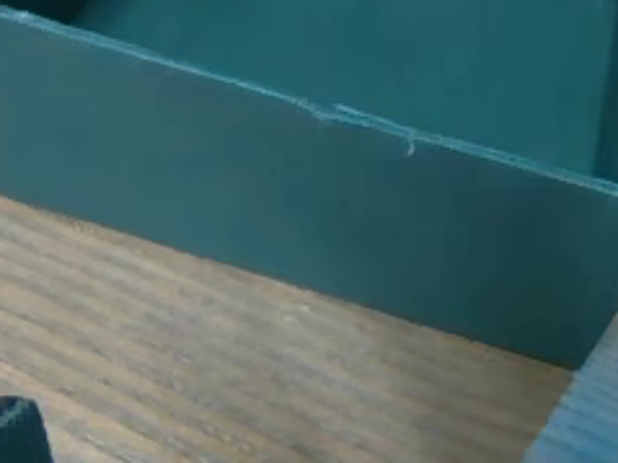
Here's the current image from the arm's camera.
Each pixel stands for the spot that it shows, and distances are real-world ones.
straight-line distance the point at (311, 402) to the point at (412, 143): 83 mm.
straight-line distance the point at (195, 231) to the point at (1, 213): 60 mm.
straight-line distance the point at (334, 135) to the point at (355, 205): 25 mm.
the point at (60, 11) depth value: 295 mm.
